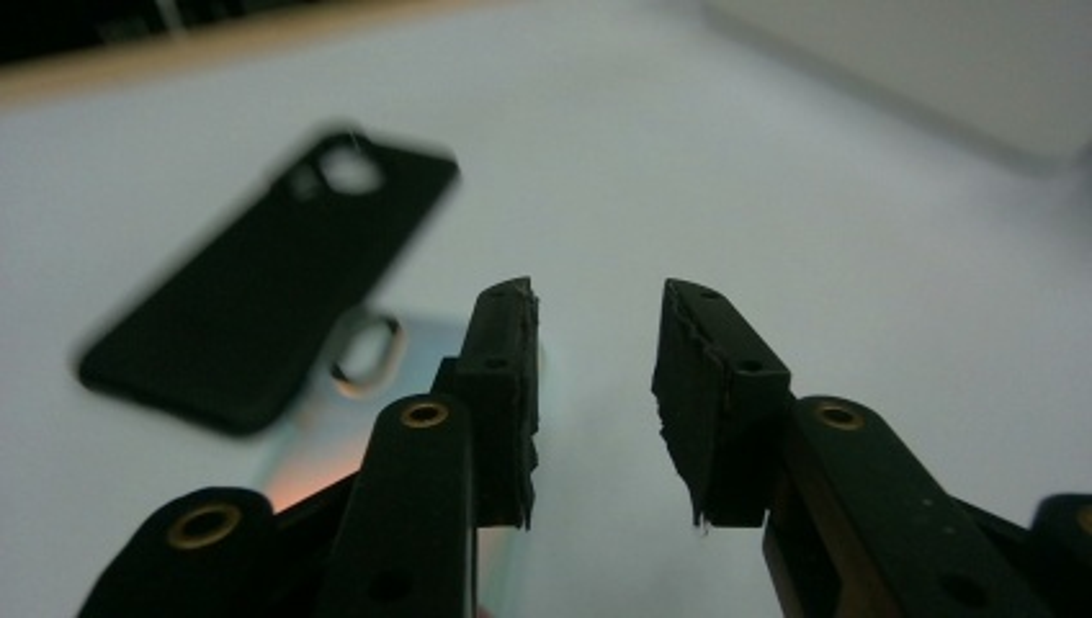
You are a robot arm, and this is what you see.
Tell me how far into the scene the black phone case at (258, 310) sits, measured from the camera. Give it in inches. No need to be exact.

The depth is 7 in.

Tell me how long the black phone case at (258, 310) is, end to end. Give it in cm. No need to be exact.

Estimated 14 cm.

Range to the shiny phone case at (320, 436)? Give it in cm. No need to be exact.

I'd estimate 17 cm.

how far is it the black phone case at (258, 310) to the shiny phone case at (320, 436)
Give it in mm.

I get 51 mm.

